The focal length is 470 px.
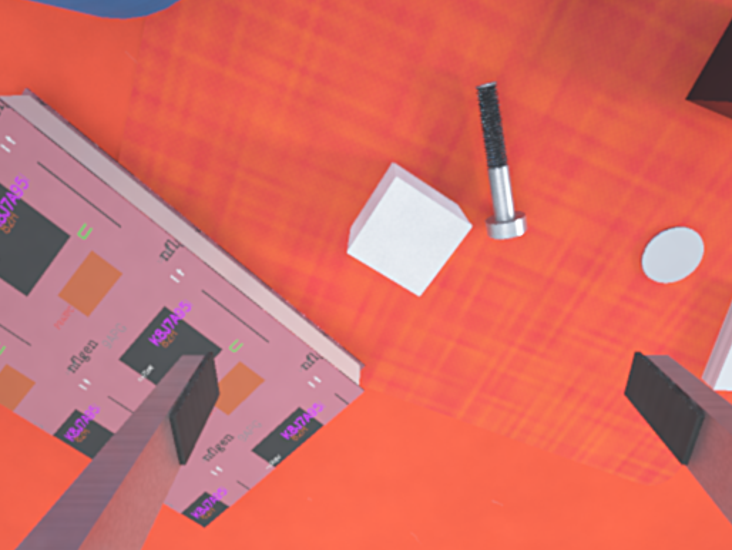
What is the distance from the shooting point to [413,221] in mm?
161

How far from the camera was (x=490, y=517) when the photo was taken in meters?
0.25

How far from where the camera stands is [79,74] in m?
0.17

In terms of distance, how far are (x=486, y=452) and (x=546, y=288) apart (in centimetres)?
9.3

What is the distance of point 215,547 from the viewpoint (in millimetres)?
267

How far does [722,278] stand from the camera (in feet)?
0.66

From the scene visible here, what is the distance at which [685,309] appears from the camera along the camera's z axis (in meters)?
0.21

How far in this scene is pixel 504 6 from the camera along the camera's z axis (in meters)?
0.17

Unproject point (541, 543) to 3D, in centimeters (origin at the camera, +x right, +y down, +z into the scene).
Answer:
(10.0, 15.2, 26.1)

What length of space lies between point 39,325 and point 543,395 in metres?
0.22

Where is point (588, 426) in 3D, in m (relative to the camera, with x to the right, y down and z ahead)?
(0.110, 0.075, 0.230)

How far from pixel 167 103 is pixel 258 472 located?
162 millimetres

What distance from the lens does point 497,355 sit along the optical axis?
21.6 centimetres

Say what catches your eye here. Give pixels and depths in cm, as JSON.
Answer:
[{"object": "cube", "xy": [406, 230], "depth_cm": 16.2}, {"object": "coin", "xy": [671, 254], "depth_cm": 19.4}, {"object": "bolt", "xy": [497, 170], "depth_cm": 17.4}, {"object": "book", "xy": [107, 304], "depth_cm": 18.6}]

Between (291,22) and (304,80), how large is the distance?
19 millimetres

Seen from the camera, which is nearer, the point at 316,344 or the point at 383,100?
the point at 383,100

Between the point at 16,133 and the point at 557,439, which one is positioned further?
the point at 557,439
